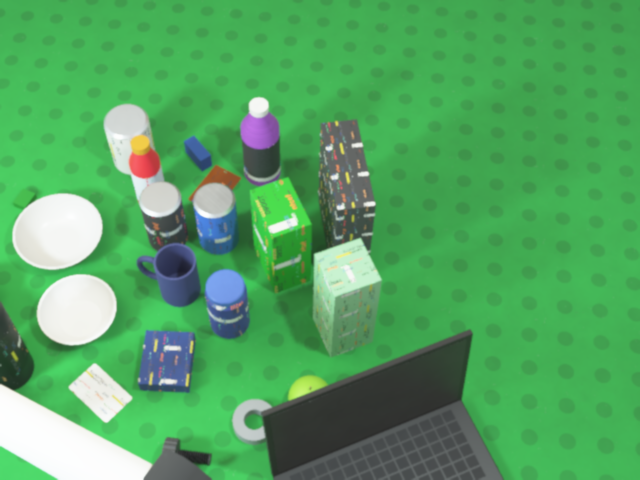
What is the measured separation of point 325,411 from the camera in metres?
1.327

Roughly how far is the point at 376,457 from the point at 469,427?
14.8 cm

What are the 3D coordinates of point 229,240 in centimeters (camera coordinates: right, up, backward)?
(-14.7, -0.1, -158.9)

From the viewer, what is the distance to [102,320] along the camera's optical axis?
5.075ft

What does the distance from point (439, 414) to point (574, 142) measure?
59.2 cm

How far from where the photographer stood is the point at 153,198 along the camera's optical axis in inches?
60.22

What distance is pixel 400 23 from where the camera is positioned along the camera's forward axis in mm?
1896

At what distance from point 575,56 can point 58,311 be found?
1061 mm

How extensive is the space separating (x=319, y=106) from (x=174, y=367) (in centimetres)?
57.6

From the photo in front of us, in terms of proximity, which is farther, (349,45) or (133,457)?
(349,45)

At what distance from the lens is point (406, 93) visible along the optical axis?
1.806 m

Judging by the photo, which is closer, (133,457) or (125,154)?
(133,457)

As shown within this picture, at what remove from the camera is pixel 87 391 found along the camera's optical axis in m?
1.490

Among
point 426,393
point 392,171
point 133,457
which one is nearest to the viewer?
point 133,457

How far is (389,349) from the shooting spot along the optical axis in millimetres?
1536

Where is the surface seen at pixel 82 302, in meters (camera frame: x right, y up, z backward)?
(-0.381, -0.100, -1.565)

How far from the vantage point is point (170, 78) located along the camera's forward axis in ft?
5.953

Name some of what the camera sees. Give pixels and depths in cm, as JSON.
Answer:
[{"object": "bottle", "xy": [144, 164], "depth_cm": 155.9}, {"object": "box", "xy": [345, 296], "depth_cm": 136.6}]
